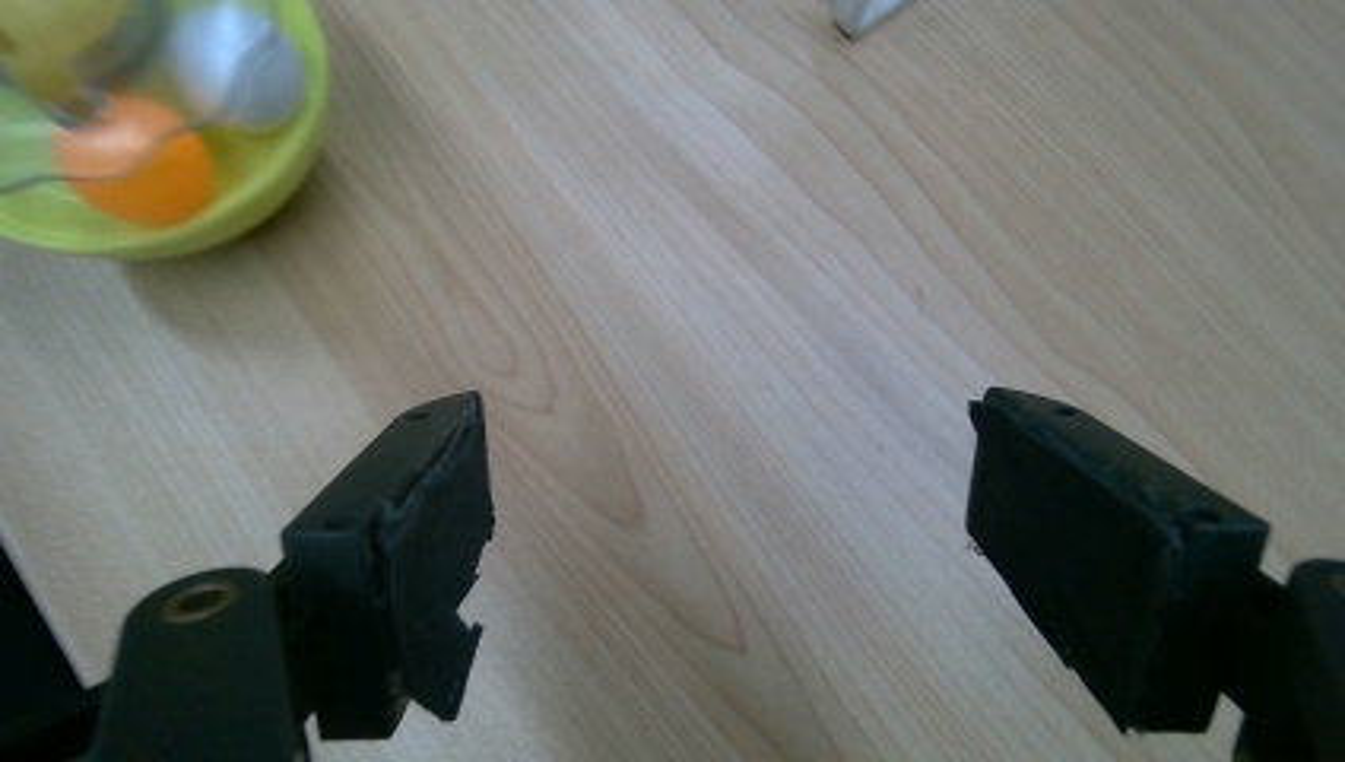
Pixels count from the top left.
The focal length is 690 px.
**narrower than 1 centimeter, the orange ball at pixel [141, 182]? (Y/N)**
N

**Quick one: depth of the orange ball at pixel [141, 182], in cm?**
around 14 centimeters

